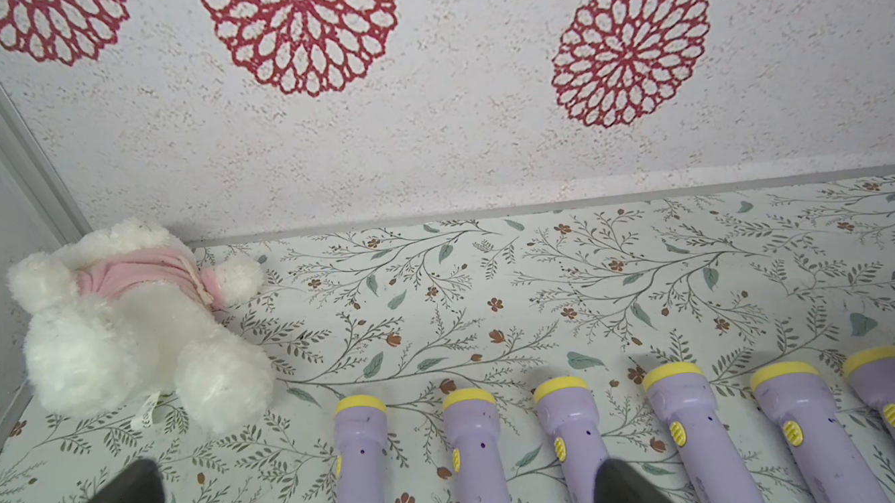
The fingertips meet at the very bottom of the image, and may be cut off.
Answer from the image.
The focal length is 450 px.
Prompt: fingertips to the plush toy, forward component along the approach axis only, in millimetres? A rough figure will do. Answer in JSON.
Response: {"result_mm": 189}

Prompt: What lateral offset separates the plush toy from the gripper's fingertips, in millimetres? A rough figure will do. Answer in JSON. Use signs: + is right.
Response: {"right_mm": -181}

